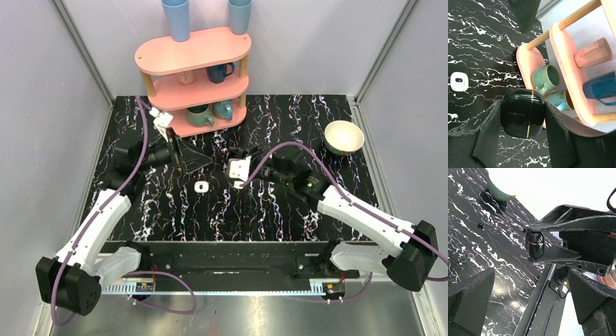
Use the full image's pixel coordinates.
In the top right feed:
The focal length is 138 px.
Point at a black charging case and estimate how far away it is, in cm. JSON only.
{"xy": [522, 113], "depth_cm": 12.6}
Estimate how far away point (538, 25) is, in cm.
81.0
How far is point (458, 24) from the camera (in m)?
0.436
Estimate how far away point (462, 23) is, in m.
0.446
